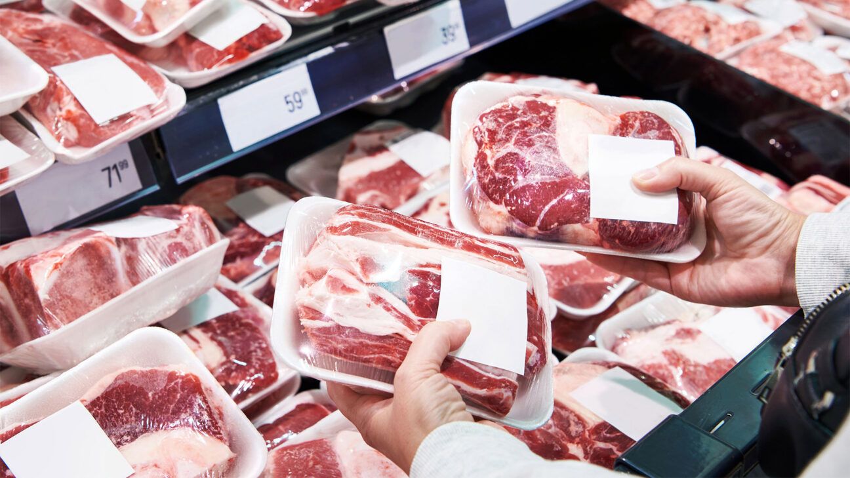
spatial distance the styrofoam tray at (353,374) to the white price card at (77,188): 0.317 metres.
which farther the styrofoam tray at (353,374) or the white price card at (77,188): The white price card.
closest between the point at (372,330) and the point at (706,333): The point at (372,330).
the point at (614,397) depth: 0.890 metres.
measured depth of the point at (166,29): 0.901 metres.
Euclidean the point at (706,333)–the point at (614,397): 0.161 metres.
